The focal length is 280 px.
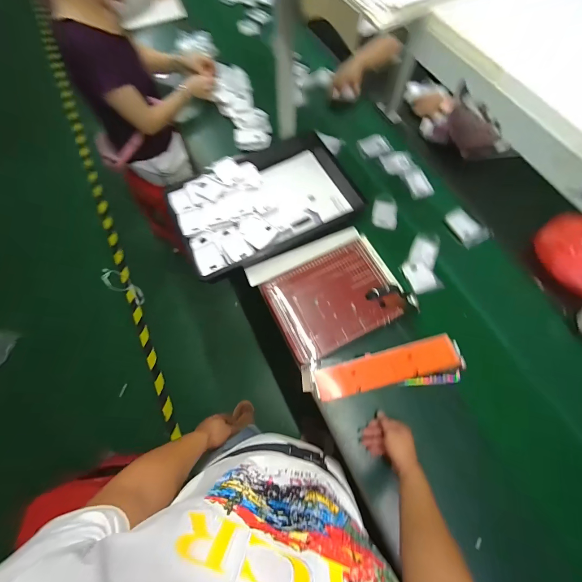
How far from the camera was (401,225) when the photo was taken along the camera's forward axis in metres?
0.924

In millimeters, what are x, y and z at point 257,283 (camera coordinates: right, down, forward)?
(-102, -24, 850)

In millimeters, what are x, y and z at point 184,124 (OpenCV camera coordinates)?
(-442, -692, 1171)

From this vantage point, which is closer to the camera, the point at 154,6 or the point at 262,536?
the point at 262,536

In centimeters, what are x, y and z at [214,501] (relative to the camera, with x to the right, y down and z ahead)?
(-7.4, 20.5, 27.3)

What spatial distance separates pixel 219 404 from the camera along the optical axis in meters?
1.442

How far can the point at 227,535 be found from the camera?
233 millimetres

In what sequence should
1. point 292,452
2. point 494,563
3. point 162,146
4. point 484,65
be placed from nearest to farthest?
point 484,65, point 292,452, point 494,563, point 162,146

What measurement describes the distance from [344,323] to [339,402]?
0.202m

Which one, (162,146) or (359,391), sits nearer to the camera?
(359,391)

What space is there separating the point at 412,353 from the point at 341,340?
195 mm

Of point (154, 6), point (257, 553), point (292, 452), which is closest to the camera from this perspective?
point (257, 553)

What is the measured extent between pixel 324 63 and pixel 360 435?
1.374 m

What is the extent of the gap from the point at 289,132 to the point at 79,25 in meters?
0.652

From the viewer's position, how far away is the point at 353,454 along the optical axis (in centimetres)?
67.5

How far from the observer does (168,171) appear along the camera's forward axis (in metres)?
1.191

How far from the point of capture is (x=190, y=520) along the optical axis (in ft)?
0.799

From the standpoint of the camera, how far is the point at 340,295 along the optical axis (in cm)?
77.1

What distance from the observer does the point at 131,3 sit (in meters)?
1.340

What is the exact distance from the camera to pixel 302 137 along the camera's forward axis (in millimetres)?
977

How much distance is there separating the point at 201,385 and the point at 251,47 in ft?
5.328

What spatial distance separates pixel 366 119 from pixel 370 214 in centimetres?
44.6

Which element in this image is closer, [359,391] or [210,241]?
[359,391]
